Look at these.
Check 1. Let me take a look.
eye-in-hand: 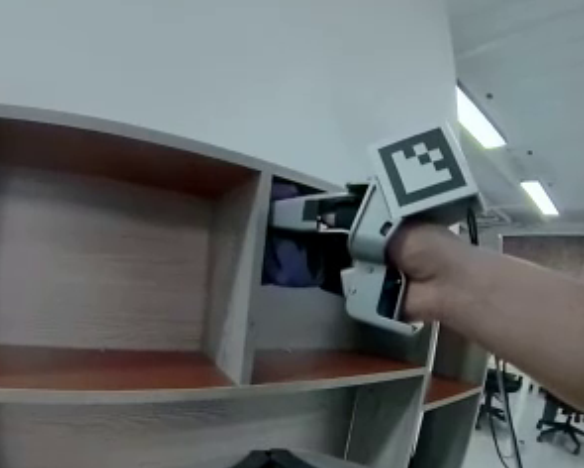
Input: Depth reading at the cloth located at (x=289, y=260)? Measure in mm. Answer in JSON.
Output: {"estimate_mm": 287}
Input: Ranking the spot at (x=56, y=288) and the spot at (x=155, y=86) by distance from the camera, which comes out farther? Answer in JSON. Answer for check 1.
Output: {"estimate": "spot at (x=155, y=86)"}
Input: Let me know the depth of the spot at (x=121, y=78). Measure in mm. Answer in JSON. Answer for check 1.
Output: {"estimate_mm": 349}
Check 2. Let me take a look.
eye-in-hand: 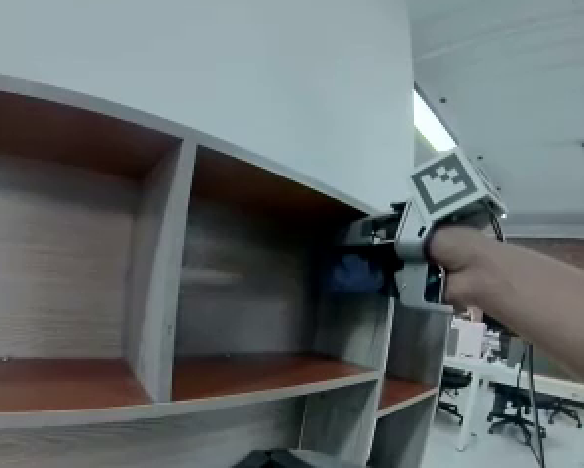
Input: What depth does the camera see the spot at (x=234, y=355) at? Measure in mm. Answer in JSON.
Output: {"estimate_mm": 376}
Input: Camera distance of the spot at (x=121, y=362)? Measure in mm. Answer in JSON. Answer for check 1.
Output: {"estimate_mm": 263}
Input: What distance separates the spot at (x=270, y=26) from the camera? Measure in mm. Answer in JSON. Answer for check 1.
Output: {"estimate_mm": 485}
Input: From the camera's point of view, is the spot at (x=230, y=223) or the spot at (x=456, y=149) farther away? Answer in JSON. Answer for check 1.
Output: {"estimate": "spot at (x=230, y=223)"}
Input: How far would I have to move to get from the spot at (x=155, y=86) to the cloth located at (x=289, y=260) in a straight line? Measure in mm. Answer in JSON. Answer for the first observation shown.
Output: {"estimate_mm": 298}
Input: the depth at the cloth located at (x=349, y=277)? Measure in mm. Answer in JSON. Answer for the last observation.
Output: {"estimate_mm": 366}
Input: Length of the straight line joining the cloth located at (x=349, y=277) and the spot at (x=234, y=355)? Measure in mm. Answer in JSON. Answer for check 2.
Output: {"estimate_mm": 187}
